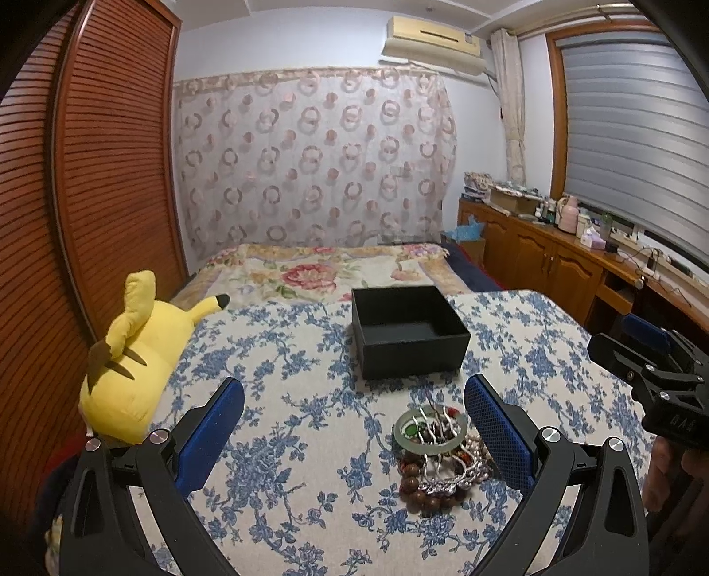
[request] the spot at (506, 289) further from lens than the spot at (368, 392)
Answer yes or no.
[reply] Yes.
[request] how far away is the spot at (275, 99) from the camera in this shot
Report lengths in m. Round it.
[reply] Looks like 1.6 m.
[request] what is distance of the spot at (243, 85) to the camera
Report lengths in m. Round it.
[reply] 1.5 m.
[request] how much further back is the spot at (517, 230) compared to the spot at (273, 424)
Report lengths in m. Round it.
[reply] 1.3 m.
[request] depth of the spot at (299, 418)
Report lengths in m. Round it.
[reply] I'd say 0.3 m.
[request] Give an estimate of the distance between the spot at (243, 85) and the spot at (368, 392). Report lengths in m. Round it.
[reply] roughly 2.3 m
[request] Tell me how far it is between the spot at (299, 418) and the spot at (517, 230). Report lengths in m. Round it.
[reply] They're about 1.8 m apart.
